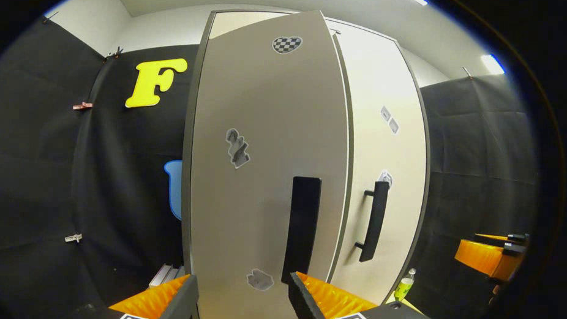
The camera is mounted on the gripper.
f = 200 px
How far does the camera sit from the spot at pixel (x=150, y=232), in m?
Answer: 0.685 metres
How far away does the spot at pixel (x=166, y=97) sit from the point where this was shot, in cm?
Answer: 80.3 centimetres
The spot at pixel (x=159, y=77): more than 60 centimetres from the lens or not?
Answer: Yes
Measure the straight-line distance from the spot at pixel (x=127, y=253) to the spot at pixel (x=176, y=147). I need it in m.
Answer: 0.649 metres
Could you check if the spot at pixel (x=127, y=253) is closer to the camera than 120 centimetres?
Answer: Yes
